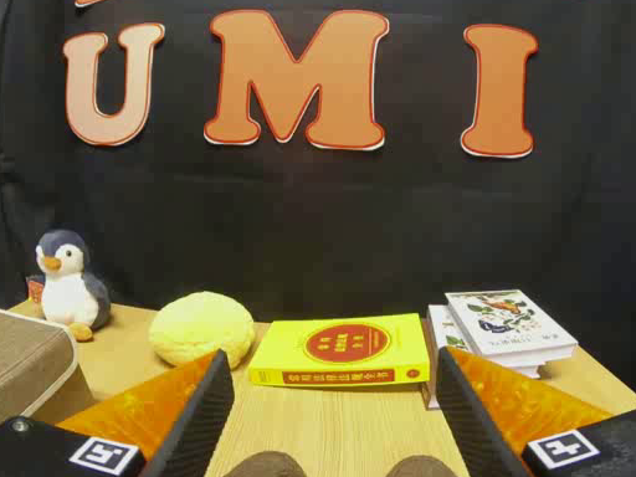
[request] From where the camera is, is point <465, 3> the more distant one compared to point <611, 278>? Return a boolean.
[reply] False
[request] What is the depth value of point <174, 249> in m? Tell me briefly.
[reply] Point <174, 249> sits 0.881 m from the camera.
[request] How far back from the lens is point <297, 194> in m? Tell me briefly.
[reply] Point <297, 194> appears at a camera distance of 0.815 m.
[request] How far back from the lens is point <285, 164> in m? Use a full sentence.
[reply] The distance from the camera to point <285, 164> comes out to 0.796 m.
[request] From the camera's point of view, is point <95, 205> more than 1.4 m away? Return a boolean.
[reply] False
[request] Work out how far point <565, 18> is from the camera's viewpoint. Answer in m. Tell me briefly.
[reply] Judging by eye, point <565, 18> is 0.657 m from the camera.
